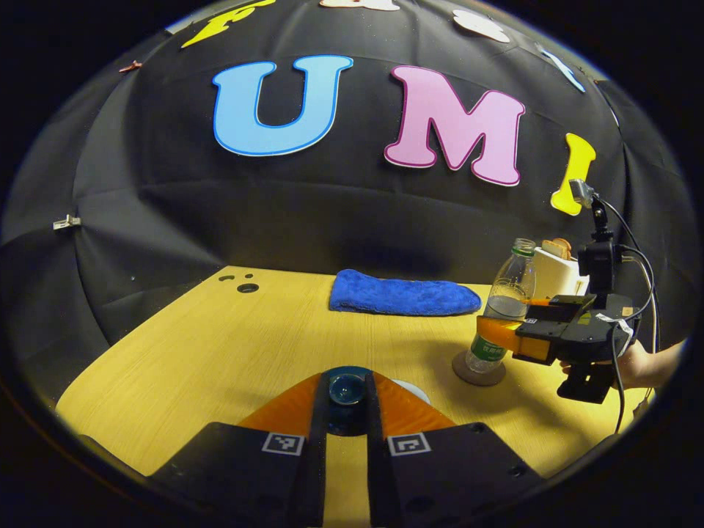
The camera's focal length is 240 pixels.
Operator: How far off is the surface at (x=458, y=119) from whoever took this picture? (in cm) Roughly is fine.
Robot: Roughly 39 centimeters
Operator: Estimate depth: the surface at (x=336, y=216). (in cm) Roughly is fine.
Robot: Roughly 53 centimeters
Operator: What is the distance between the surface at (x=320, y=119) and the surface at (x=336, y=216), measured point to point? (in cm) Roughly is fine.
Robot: Roughly 26 centimeters
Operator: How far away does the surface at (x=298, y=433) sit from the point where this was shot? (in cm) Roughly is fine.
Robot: Roughly 7 centimeters
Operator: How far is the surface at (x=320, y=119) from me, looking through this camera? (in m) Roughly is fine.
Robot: Roughly 0.41 meters
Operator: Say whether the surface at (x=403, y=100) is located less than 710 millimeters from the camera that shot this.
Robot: Yes
